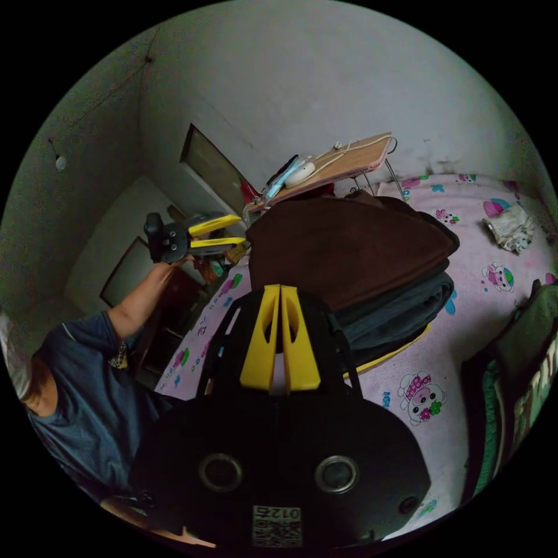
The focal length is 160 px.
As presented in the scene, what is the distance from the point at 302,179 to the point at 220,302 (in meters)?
0.896

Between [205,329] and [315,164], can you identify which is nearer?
[315,164]

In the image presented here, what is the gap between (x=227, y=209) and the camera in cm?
209.7

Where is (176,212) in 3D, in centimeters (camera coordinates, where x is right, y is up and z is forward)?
(-224.2, 152.7, 291.8)

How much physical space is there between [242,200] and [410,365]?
2104 millimetres

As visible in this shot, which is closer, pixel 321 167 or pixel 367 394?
pixel 367 394

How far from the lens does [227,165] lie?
138.2 cm

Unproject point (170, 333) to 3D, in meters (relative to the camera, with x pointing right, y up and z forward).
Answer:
(-1.646, -0.754, 2.046)

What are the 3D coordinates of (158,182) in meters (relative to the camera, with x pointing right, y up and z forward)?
(-2.504, 2.071, 2.430)

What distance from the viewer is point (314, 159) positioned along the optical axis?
0.506m

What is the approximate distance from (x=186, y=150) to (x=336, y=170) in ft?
6.884

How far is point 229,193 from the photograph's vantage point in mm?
1814

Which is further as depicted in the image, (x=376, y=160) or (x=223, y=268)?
(x=223, y=268)

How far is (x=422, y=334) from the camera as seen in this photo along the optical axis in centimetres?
26.6

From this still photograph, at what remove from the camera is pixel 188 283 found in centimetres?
310.5

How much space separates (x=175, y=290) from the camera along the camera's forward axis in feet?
9.475

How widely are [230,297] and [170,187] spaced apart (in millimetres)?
2934

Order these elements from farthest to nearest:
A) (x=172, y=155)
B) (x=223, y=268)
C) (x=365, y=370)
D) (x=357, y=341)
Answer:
(x=223, y=268), (x=172, y=155), (x=365, y=370), (x=357, y=341)

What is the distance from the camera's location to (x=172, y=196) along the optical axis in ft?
8.629

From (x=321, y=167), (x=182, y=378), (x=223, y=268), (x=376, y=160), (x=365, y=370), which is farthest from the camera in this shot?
(x=223, y=268)

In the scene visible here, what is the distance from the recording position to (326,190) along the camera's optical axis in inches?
34.60

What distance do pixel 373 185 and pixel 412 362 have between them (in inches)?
39.40

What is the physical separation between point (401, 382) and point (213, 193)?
255.3cm
